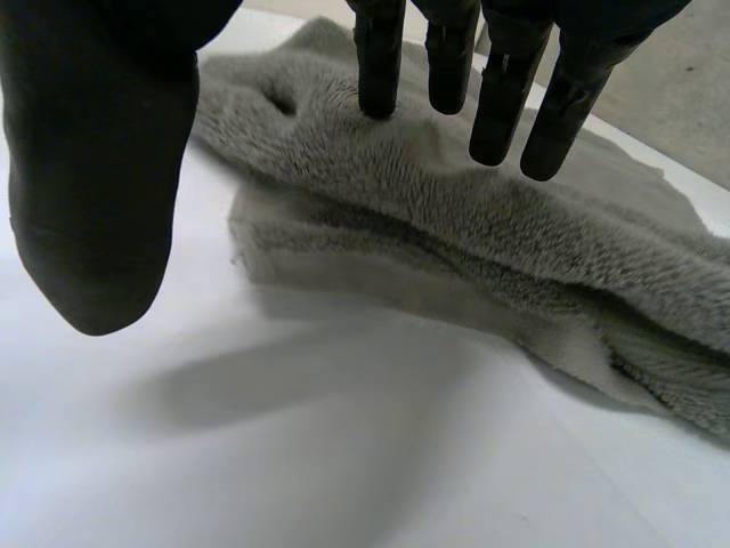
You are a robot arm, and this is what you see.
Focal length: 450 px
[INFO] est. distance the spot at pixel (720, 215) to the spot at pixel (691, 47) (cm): 24.3
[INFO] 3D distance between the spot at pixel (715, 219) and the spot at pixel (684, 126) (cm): 18.8
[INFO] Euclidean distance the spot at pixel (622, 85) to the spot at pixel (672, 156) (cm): 12.9
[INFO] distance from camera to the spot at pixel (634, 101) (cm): 62.8
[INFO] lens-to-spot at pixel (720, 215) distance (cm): 47.6
